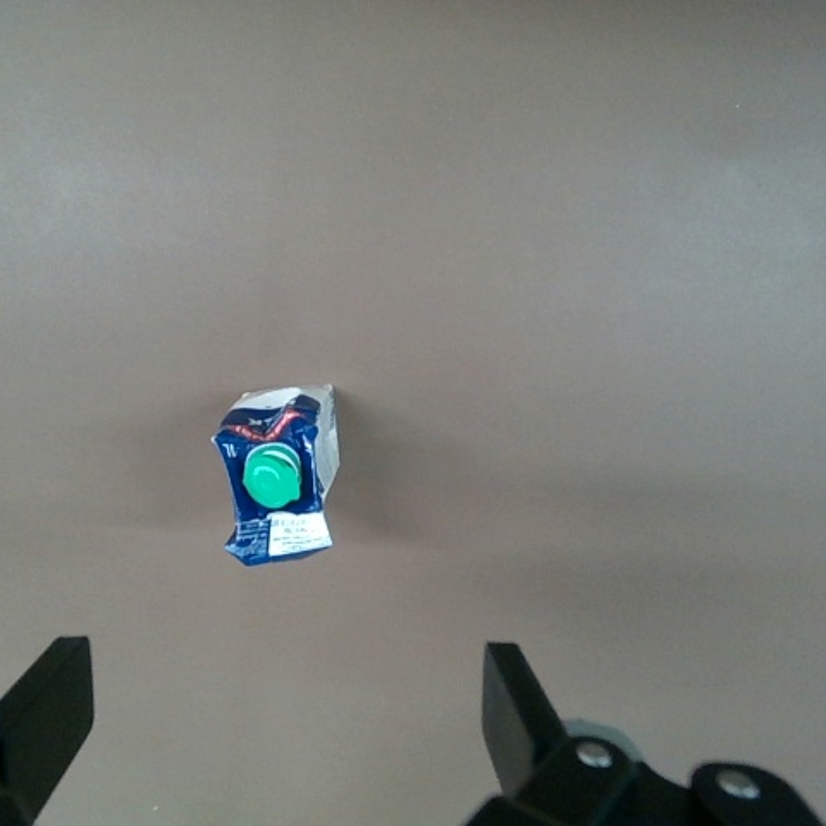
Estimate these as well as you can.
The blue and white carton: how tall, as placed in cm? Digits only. 20.8
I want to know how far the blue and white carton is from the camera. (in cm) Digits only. 35.1
